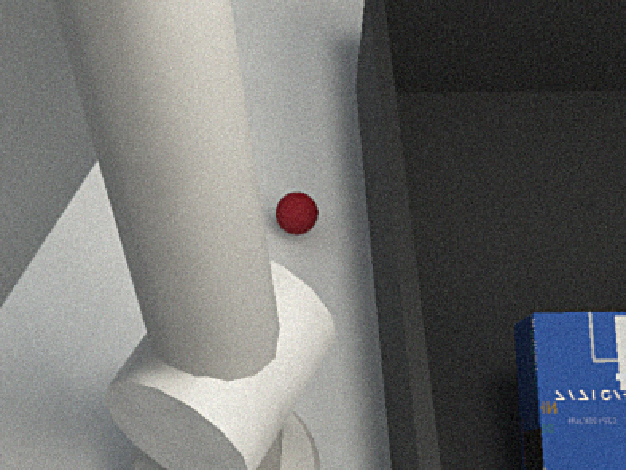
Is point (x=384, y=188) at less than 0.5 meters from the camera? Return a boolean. False
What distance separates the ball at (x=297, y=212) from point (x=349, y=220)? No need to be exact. 0.05 meters.
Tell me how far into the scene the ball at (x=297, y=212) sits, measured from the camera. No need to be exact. 0.96 meters.
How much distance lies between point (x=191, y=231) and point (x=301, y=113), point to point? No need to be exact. 0.50 meters.
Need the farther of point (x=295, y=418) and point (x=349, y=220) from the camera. Point (x=349, y=220).
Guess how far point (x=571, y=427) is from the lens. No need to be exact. 0.78 meters.
